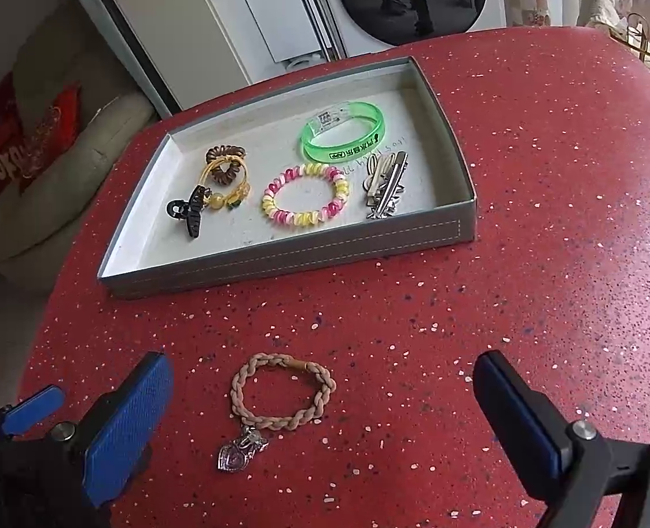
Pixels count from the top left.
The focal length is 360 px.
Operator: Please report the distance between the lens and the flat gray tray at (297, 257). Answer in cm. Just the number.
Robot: 22.3
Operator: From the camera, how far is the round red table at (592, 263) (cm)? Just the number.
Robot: 17.2
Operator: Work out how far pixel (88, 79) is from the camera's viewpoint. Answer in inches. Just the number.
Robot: 43.3
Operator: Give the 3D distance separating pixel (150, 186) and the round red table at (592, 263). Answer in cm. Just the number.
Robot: 39.7
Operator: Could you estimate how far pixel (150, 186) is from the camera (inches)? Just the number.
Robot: 13.4
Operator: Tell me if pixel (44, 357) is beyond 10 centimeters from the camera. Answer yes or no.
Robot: yes
